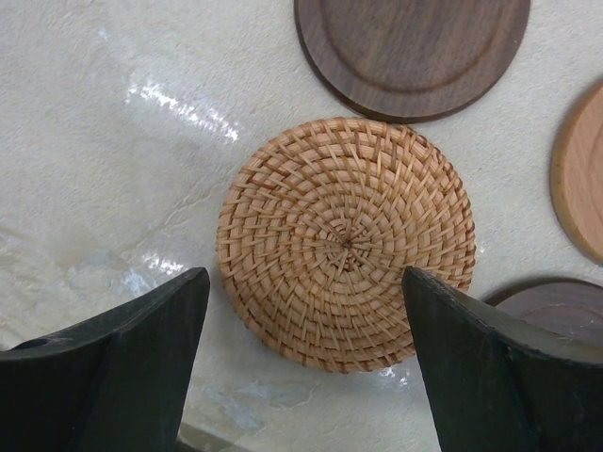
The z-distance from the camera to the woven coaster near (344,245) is 15.5 centimetres.
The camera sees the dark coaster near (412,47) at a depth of 14.2 centimetres.
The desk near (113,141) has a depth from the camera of 15.5 centimetres.
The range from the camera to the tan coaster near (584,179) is 14.7 centimetres.
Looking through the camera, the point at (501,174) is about 15.3 centimetres away.
